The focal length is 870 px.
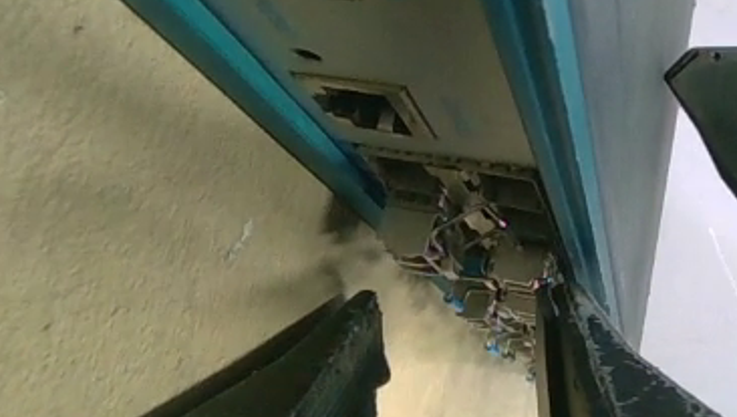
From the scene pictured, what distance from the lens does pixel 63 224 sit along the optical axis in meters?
0.09

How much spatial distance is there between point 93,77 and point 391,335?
0.11m

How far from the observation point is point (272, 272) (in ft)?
0.42

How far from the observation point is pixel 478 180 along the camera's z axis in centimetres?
12.1

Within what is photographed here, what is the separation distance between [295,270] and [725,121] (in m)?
0.17

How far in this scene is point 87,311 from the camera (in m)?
0.09

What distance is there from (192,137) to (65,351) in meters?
0.03

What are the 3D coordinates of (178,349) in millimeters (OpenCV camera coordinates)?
(-22, 16, 108)

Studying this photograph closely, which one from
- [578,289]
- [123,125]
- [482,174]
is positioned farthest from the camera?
[578,289]

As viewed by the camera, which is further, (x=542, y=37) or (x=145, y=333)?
(x=145, y=333)

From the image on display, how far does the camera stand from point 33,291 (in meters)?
0.08

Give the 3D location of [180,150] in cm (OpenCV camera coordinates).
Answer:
(-2.0, -0.7, 10.1)

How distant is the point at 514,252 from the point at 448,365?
3.71 inches

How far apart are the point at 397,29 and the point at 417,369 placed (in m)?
0.14

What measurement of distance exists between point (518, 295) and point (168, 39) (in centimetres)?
8.1

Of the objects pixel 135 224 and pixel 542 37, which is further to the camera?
pixel 135 224

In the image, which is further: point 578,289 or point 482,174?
point 578,289

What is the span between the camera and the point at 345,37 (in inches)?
3.38

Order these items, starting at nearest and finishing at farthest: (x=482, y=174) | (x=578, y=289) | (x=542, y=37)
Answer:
1. (x=542, y=37)
2. (x=482, y=174)
3. (x=578, y=289)

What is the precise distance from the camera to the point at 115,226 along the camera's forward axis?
0.09m

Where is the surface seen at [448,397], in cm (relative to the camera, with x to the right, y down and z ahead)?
(2.2, 5.0, 23.4)

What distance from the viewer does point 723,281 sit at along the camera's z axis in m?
0.71

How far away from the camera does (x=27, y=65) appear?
0.08m
